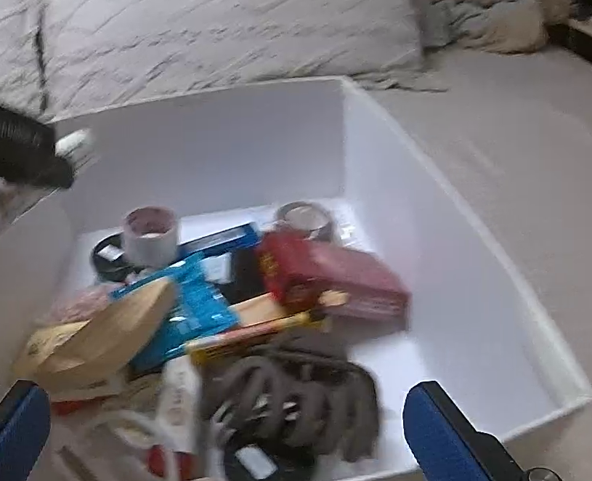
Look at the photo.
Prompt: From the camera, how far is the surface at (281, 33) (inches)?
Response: 26.5

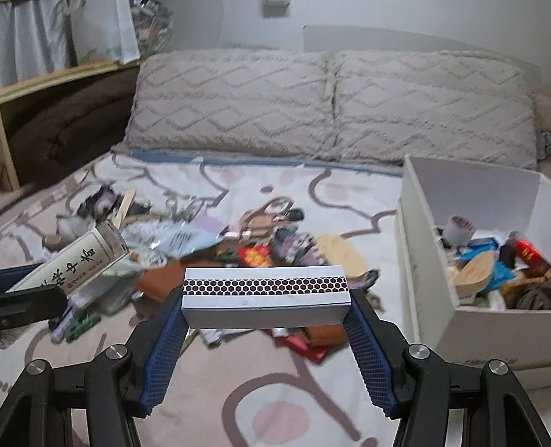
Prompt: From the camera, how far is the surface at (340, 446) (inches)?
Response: 6.8

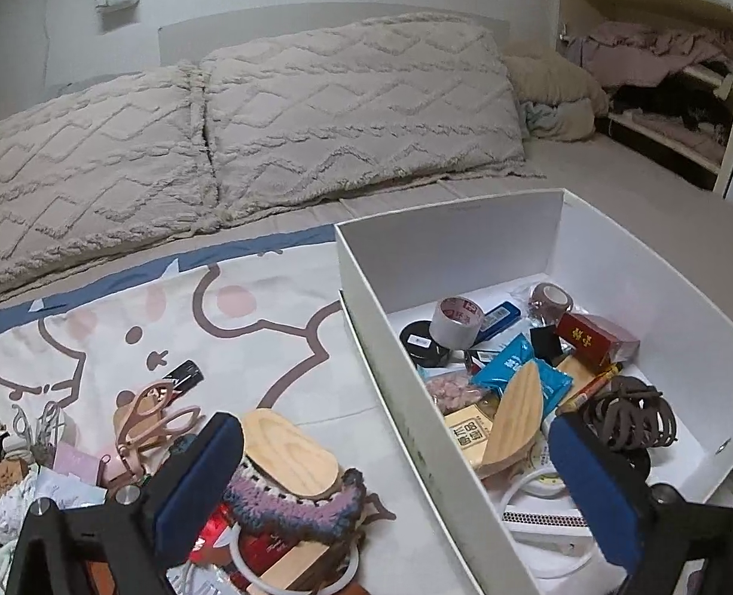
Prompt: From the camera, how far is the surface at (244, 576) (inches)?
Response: 6.3

